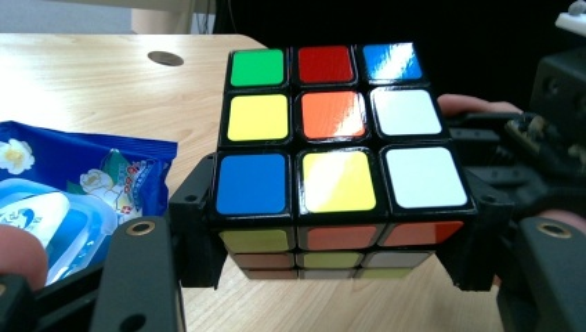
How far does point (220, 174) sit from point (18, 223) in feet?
0.44

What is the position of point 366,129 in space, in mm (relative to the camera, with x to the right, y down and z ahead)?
(19, -9, 77)

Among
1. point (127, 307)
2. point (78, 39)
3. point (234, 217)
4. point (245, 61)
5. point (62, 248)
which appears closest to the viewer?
point (127, 307)

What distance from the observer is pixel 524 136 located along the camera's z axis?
15.8 cm

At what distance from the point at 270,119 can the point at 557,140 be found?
0.513 ft

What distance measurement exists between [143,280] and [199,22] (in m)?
2.07

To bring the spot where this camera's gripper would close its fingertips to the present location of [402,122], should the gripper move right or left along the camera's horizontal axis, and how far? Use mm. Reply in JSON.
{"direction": "right", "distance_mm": 19}

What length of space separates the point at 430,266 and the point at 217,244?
0.842 ft

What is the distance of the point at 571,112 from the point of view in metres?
0.14

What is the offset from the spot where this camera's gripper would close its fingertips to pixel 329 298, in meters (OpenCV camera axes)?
(0.017, 0.094, 0.105)

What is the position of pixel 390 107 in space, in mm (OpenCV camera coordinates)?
(26, -16, 81)

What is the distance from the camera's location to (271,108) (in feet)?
0.27

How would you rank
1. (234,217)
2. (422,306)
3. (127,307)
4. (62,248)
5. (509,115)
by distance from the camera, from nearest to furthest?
(127,307) < (234,217) < (62,248) < (509,115) < (422,306)

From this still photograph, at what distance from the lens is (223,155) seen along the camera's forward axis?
7.9 cm

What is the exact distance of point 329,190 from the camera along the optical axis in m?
0.07

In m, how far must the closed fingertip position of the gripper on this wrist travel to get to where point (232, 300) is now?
0.13

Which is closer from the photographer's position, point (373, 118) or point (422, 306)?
point (373, 118)

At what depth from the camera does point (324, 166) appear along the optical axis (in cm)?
7.3

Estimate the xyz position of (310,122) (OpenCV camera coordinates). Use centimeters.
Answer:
(0.5, -1.2, 8.0)

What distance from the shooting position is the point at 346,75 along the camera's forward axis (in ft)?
0.28

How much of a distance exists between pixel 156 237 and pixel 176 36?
530 mm

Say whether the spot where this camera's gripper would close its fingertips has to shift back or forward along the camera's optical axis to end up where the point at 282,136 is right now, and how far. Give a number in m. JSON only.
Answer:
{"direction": "back", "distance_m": 0.033}

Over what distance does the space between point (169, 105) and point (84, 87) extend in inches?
3.35

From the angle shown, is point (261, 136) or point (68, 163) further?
point (68, 163)

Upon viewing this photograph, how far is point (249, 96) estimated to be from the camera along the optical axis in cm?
8.6

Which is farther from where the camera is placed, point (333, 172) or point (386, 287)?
point (386, 287)

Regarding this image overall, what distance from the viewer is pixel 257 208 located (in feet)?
0.23
